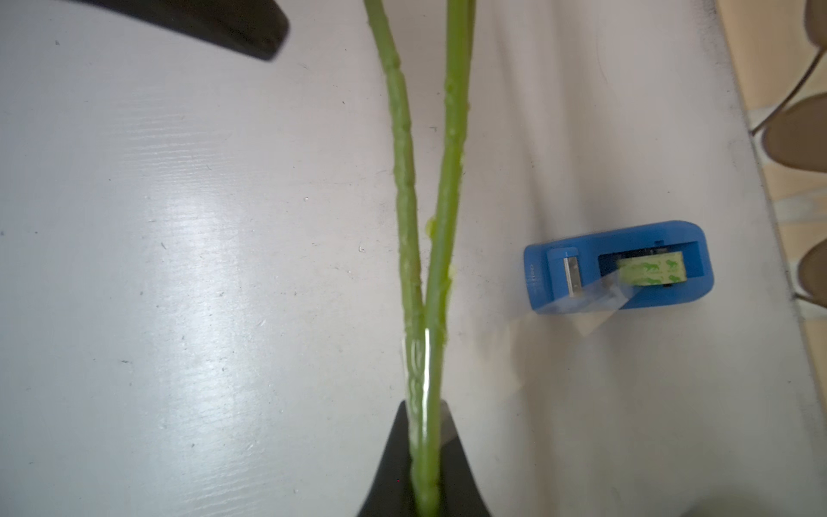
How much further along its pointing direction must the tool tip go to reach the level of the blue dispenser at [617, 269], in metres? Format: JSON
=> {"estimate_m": 0.113}
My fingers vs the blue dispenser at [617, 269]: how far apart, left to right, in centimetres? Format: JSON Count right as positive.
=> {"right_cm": 13.5}
